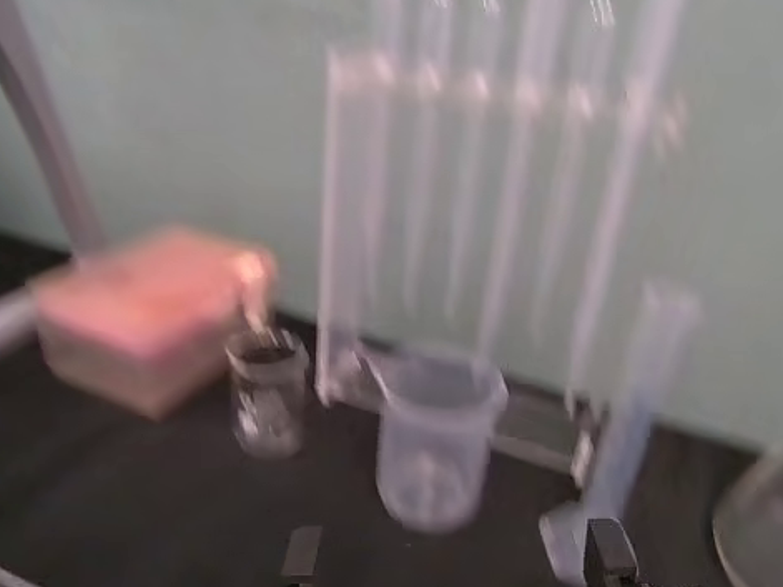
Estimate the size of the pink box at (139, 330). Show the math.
True span ~ 13.6 cm
Edge pixels: (50, 365), (273, 280)
Apparent span = sqrt((273 - 50)**2 + (365 - 280)**2) = 239 px
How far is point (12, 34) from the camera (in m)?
0.345
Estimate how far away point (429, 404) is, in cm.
31.5
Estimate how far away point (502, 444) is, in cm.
35.8
